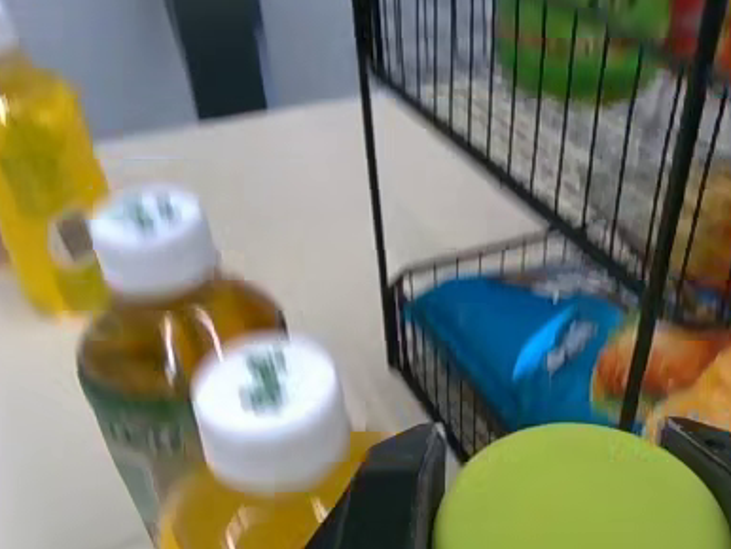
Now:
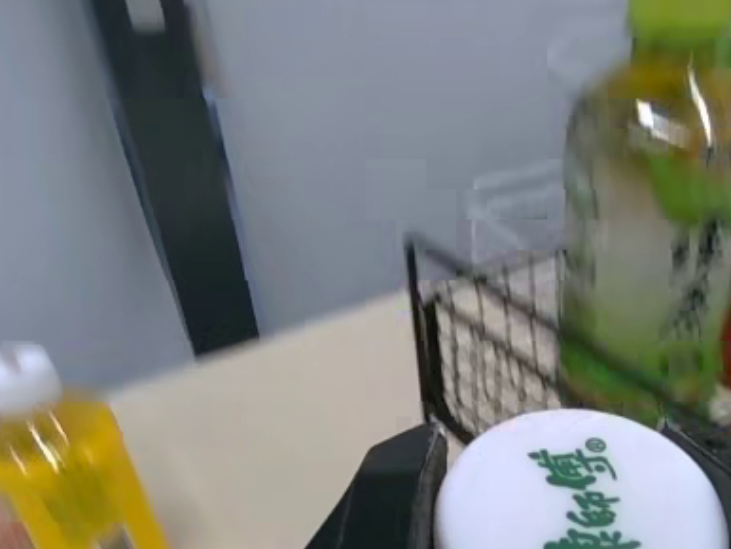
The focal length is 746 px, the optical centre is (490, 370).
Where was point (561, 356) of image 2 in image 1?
[493, 3]
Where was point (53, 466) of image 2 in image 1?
[1, 115]
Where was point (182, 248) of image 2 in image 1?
[198, 25]
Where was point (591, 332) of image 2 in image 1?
out of view
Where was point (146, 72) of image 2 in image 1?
out of view
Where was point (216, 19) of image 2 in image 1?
out of view
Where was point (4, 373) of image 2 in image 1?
out of view
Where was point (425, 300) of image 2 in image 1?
out of view
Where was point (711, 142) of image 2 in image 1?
out of view
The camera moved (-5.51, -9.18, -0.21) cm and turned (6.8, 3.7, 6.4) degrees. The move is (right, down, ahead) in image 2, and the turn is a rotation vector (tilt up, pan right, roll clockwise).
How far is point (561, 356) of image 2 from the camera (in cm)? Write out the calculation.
In image 1: (493, 3)
Lens distortion: small
Without the rotation = (493, 3) rotated by (-6.8, -3.7, -6.4) degrees = (412, 111)
Parallax in y = 111 − 356 = -245 px
Pixels from centre = 111 − 370 = -259 px
Depth = (focal length × move down − pixels from centre × move ahead) / parallax = (746 × (-9.18) − (-259) × (-0.21)) / (-245) = (-6848.28 − 54.39) / (-245) = -6902.67 / (-245) = 28.2 cm
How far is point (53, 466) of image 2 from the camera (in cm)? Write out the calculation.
In image 1: (1, 115)
Lens distortion: too large to triangulate
Depth ≈ 33.4 cm
